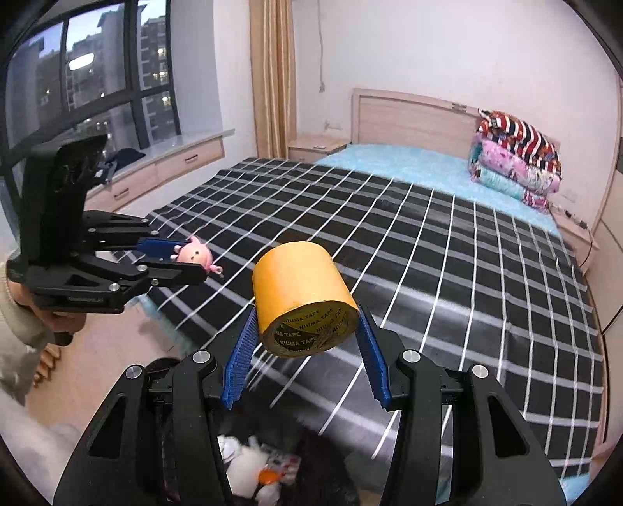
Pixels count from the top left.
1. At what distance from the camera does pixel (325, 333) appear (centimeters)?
approx. 11.2 cm
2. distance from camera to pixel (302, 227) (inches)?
approx. 14.8 in
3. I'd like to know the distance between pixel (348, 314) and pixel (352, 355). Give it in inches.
approx. 5.2 in
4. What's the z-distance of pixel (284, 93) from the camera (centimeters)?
approx. 167.3 cm
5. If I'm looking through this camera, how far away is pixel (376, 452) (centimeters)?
approx. 13.6 cm
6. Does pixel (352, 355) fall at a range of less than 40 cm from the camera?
yep
